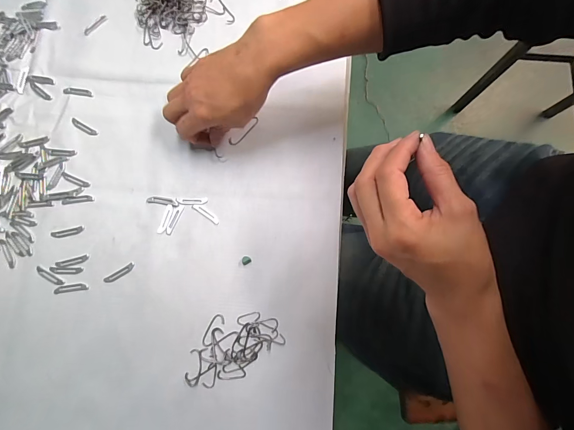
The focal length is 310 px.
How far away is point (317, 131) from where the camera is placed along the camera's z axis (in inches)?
14.13

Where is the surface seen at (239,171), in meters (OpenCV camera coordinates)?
(-0.054, -0.050, 0.347)

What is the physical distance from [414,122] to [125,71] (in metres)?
1.122

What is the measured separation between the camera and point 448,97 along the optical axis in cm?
116.9

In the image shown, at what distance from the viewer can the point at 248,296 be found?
31.9 centimetres

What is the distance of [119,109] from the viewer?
36.2 cm

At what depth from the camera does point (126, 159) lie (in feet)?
1.144

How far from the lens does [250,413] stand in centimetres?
29.9

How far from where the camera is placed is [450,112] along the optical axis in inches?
47.52

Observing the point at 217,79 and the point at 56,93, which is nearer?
the point at 217,79

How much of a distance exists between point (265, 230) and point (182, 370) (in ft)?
0.534

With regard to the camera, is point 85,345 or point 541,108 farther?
point 541,108

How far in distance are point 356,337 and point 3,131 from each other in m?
0.485

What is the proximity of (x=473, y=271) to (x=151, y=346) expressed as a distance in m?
0.297

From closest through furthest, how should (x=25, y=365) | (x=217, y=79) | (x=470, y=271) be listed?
(x=470, y=271), (x=217, y=79), (x=25, y=365)

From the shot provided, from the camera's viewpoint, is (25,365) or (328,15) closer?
(328,15)

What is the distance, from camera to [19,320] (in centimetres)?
31.5

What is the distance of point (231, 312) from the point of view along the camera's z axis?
0.317 meters

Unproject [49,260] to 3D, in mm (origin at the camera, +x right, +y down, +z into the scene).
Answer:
(-252, 48, 325)

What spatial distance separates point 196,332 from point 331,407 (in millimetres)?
153

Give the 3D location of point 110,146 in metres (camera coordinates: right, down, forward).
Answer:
(-0.203, -0.079, 0.351)

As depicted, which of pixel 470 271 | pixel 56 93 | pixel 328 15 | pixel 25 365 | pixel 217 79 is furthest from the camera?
pixel 56 93
